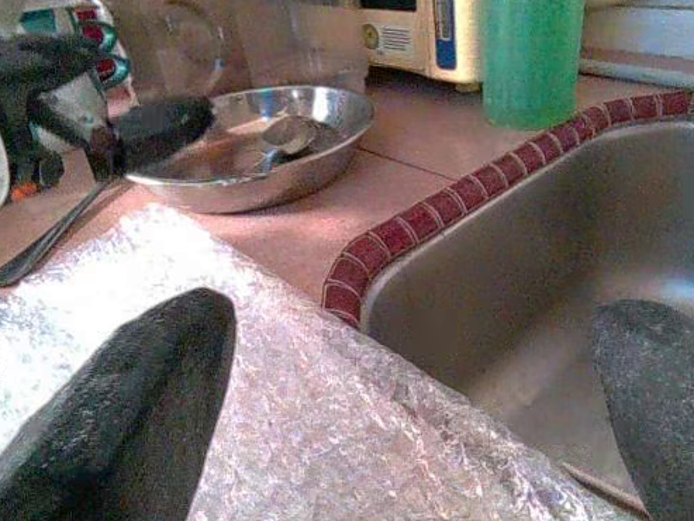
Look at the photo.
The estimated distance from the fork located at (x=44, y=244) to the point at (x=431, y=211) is 21.8 cm.
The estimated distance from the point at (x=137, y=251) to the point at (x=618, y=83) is 36.6 cm.
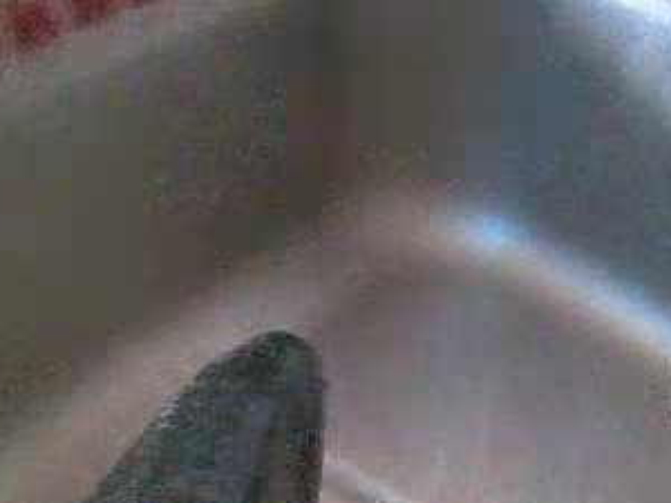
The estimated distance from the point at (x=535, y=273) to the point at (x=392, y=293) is 6.6 cm.
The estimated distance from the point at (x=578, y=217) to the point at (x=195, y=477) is 33.7 cm.
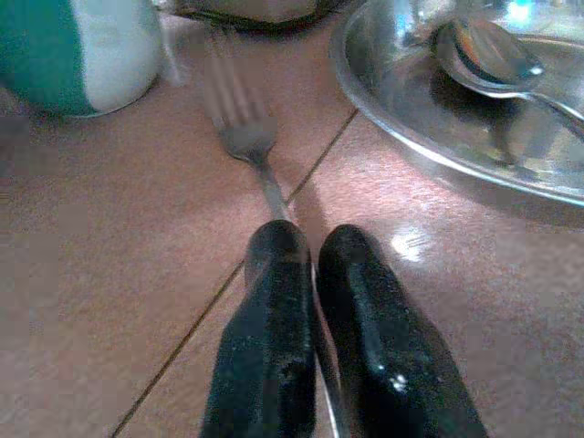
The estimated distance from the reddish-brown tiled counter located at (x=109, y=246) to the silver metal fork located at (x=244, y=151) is 6.3 cm.
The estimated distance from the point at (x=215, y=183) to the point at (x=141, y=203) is 3.0 cm.
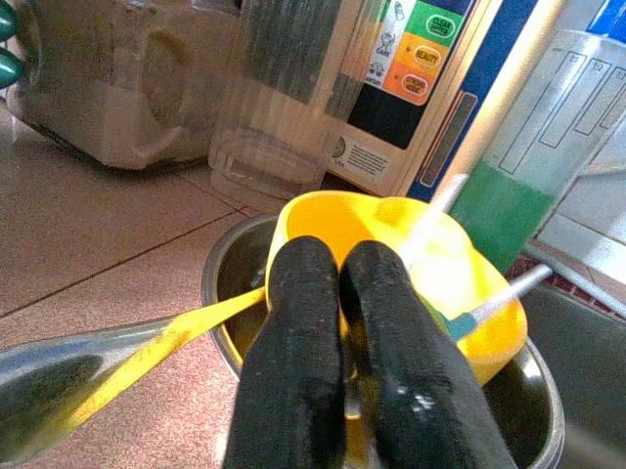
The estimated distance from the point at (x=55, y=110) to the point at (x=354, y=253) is 22.9 cm.
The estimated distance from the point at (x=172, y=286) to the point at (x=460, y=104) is 21.9 cm.
